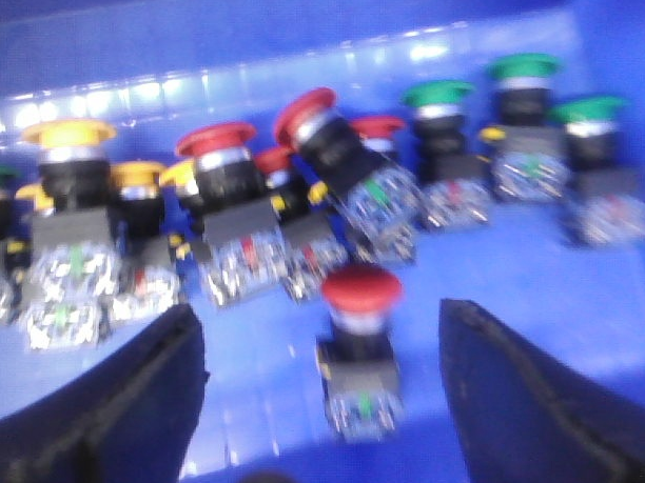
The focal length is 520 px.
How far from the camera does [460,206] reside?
0.269 m

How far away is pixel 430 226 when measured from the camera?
0.898 ft

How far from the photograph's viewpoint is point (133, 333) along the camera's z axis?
0.914ft

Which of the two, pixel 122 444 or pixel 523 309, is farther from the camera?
pixel 523 309

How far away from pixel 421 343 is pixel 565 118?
145 mm

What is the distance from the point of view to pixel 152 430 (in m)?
0.091

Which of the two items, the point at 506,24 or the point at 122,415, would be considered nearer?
the point at 122,415

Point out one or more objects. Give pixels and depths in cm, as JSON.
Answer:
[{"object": "lone red button", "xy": [360, 342], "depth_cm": 24.3}]

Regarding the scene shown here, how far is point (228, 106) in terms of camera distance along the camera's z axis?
0.291m

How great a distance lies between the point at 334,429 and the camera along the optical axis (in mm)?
260

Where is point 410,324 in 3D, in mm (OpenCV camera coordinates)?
(49, 46, 291)

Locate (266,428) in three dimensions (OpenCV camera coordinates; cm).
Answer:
(-3.0, 10.0, 28.2)

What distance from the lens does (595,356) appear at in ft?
0.970

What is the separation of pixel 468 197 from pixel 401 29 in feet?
0.363

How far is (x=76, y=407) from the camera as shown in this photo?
75 mm

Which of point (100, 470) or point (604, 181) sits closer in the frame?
point (100, 470)

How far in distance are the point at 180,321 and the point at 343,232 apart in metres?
0.160

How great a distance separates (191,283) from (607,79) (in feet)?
0.845
